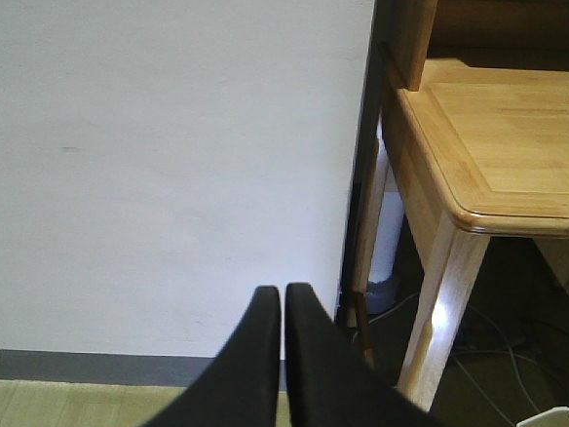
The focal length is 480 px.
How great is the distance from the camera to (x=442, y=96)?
0.69 m

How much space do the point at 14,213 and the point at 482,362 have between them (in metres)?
1.11

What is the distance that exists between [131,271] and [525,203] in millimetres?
698

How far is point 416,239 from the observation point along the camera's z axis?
0.62 meters

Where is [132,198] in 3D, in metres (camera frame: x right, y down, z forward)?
(-0.257, -0.026, 0.818)

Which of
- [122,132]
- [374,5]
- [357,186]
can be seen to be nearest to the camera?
[374,5]

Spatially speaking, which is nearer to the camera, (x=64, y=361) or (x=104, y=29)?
(x=104, y=29)

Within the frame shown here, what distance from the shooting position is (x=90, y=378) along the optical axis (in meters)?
1.09

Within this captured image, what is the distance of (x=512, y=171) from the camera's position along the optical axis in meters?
0.53

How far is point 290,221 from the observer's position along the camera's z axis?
0.84 m

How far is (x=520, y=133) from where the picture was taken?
0.60 m

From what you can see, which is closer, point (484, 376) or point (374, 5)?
point (374, 5)

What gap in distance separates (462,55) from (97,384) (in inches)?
39.81

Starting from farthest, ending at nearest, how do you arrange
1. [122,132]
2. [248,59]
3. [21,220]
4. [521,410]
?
[521,410] > [21,220] > [122,132] > [248,59]

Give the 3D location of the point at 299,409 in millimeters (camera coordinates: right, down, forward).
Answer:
(2, 32, 80)

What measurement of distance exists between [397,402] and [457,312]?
1.764 feet

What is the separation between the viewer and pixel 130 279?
3.061 ft

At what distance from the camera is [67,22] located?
0.64 meters

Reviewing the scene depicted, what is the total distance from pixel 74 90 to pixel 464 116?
55.0 cm

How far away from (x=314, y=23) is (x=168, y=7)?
19.5 cm

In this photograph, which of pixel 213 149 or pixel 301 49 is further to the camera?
pixel 213 149

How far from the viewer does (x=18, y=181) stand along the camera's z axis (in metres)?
0.80

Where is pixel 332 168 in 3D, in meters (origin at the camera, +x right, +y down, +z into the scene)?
(0.078, -0.073, 0.776)
